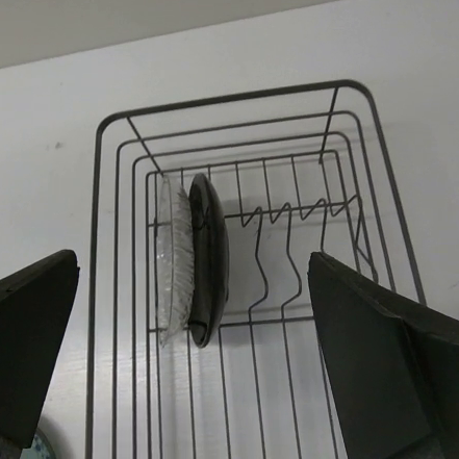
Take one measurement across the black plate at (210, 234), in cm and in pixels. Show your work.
Actual size ≈ 12.7 cm
Edge pixels: (208, 341), (209, 181)
Size in the image = √((209 − 208)² + (341 − 181)²) = 160 px
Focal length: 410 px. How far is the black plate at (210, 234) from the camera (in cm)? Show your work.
Depth = focal length × actual size / size in the image = 410 × 12.7 / 160 = 32.5 cm
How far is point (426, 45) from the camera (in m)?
0.484
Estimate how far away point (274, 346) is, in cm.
39.6
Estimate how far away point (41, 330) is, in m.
0.118
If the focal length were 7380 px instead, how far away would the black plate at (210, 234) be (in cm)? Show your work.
Depth = focal length × actual size / size in the image = 7380 × 12.7 / 160 = 585.8 cm
